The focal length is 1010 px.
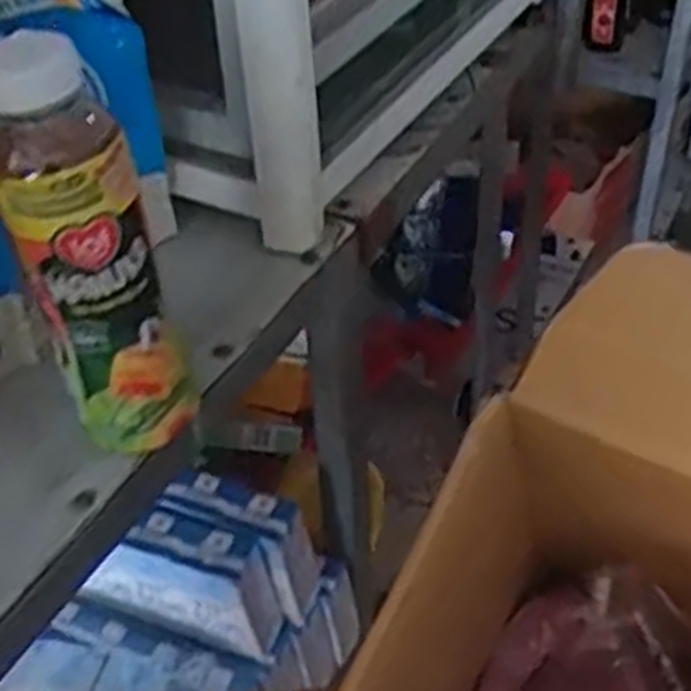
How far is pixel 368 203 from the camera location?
27.04 inches

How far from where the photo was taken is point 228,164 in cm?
63.9

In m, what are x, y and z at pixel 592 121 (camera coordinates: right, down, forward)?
(0.470, -0.428, 1.933)

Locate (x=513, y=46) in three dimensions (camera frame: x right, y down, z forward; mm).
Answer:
(136, -243, 818)

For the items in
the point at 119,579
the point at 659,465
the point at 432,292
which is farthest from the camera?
the point at 432,292

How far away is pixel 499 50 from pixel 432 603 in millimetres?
552

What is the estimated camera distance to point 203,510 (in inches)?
29.20

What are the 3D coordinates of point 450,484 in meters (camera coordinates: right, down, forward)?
(0.038, 0.050, 0.368)

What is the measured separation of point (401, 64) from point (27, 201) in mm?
350

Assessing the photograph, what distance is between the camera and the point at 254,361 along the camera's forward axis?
1.874 ft

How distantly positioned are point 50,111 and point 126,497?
7.79 inches

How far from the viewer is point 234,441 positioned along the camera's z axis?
0.920 m

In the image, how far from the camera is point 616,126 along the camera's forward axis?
1.931 meters

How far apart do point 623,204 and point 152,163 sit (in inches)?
57.30

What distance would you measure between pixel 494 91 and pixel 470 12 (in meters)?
0.073

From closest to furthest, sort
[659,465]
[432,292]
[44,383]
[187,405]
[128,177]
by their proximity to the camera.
[659,465] < [128,177] < [187,405] < [44,383] < [432,292]

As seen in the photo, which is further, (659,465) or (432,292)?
(432,292)

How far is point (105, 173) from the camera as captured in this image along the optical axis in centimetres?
40.3

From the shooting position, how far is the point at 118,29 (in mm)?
520

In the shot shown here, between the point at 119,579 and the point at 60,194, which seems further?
the point at 119,579

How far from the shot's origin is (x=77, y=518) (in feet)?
1.565

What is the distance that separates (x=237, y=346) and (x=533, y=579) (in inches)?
8.03

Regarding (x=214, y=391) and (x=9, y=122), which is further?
(x=214, y=391)
